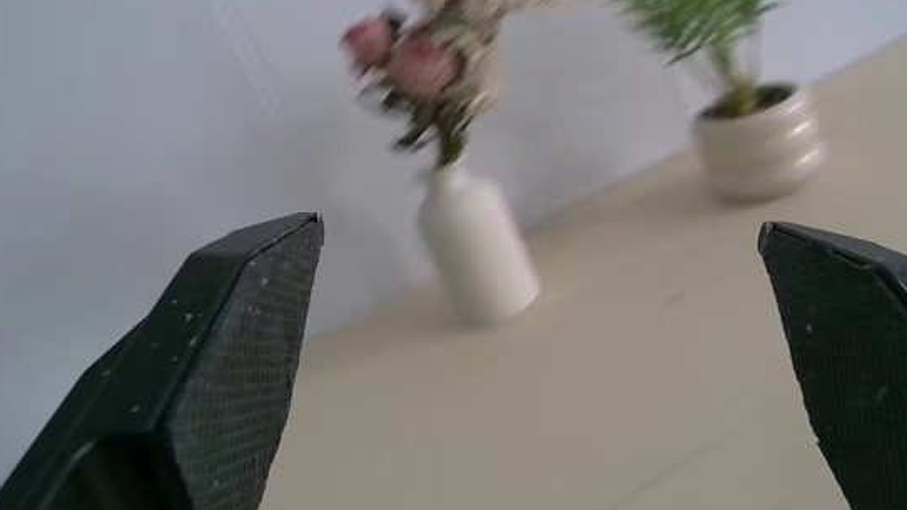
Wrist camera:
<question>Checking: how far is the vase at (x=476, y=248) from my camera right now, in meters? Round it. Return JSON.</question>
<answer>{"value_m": 0.58}</answer>
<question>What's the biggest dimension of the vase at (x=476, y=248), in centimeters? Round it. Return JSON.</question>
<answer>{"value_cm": 15}</answer>
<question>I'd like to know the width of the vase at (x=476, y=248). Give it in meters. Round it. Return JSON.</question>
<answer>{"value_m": 0.08}</answer>
